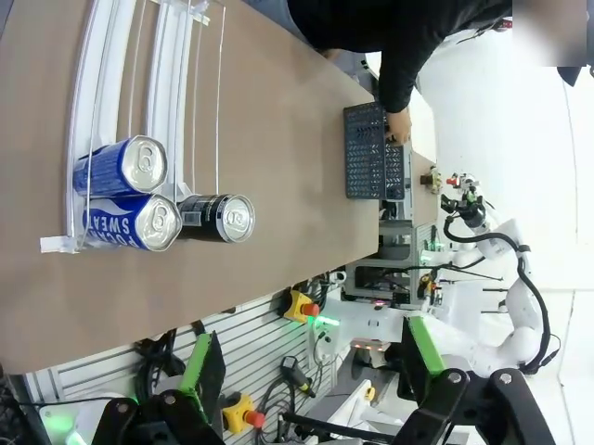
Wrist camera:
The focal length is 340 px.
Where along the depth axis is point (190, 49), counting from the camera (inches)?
It's 18.7 in away.
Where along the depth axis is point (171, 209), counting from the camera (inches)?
It's 12.0 in away.
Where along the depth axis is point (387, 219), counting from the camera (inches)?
It's 121.9 in away.
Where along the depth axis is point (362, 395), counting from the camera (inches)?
It's 48.9 in away.
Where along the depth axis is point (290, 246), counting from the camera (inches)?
It's 28.9 in away.
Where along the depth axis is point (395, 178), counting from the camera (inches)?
It's 42.6 in away.
